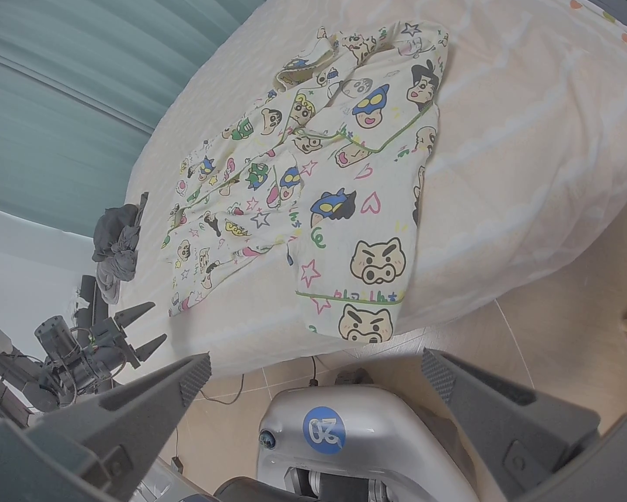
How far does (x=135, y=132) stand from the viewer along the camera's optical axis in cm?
130.2

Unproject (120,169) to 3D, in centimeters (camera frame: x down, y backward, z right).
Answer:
(-67.9, -146.8, -164.2)

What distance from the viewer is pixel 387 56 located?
24.0 centimetres

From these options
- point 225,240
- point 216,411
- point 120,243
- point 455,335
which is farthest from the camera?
point 216,411

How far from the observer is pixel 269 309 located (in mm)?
277

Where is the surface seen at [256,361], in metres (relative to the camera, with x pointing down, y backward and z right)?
(0.194, -0.366, -0.098)

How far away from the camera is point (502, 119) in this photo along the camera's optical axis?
0.158 m

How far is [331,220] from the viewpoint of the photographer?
9.09 inches

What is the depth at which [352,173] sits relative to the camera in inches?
9.00

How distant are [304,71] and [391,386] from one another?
0.736 m

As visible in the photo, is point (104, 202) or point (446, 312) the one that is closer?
point (446, 312)

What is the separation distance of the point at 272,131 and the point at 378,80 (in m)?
0.182

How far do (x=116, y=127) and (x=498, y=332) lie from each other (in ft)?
7.668

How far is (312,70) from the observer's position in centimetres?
29.8

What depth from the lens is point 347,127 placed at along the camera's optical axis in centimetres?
24.0

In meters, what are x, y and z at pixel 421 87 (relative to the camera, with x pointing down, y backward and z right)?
(-0.171, -0.191, 0.115)

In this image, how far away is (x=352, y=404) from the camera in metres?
0.369

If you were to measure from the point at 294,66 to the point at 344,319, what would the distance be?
37.0 centimetres

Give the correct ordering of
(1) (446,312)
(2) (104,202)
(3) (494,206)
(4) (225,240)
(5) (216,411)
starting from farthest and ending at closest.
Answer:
(2) (104,202)
(5) (216,411)
(4) (225,240)
(1) (446,312)
(3) (494,206)

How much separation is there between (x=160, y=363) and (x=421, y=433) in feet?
1.892

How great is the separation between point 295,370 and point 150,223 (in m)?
0.720

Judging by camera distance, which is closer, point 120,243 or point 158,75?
point 120,243

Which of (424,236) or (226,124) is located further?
(226,124)
